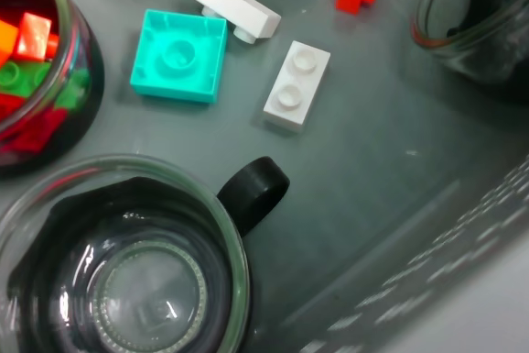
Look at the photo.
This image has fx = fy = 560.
Is the turquoise block at (178, 57) skinnier than 0.05 m?
1: No
2: Yes
-> 2
Which way should someone move the turquoise block at (178, 57) so it appears centred left-to-right in the photo, with the camera unchanged?
1: right
2: left
-> 1
